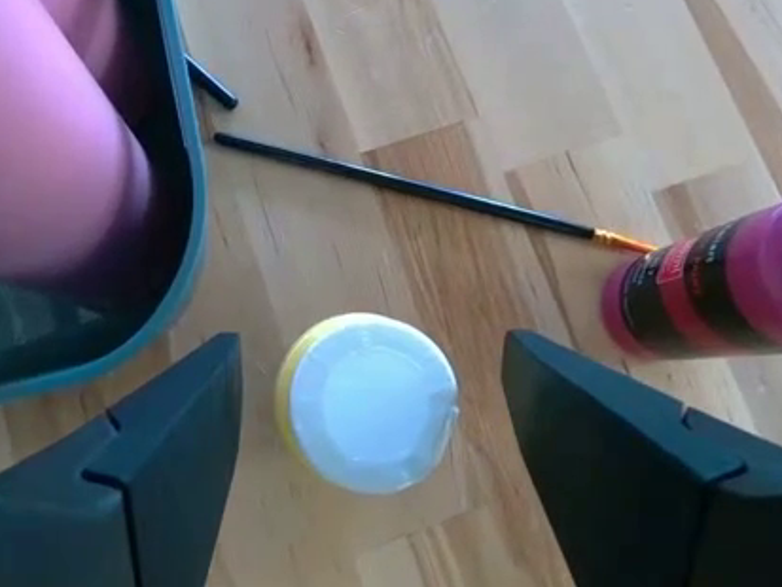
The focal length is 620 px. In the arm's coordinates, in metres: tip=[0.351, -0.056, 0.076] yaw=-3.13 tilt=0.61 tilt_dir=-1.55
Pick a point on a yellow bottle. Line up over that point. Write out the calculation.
Yellow bottle: at (370, 402)
Going straight down, the gripper lands at: (386, 352)
Offset right in the image ≈ -0.004 m
Offset up in the image ≈ -0.009 m
Image right, in the arm's axes = (cos(yaw), sin(yaw)) = (cos(-3.13), sin(-3.13)) = (-1.000, -0.012)
Image up, in the arm's axes = (-sin(yaw), cos(yaw)) = (0.012, -1.000)
Move = offset right × image right + offset up × image up = -0.004 × (-1.000, -0.012) + (-0.009) × (0.012, -1.000) = (0.004, 0.009) m
Goal = tip + move = (0.351, -0.056) + (0.004, 0.009) = (0.355, -0.047) m
Length of the move = √(0.004² + 0.009²) = 0.010 m
Lined up before moving (within 0.02 m)? 0.010 < 0.02, so yes
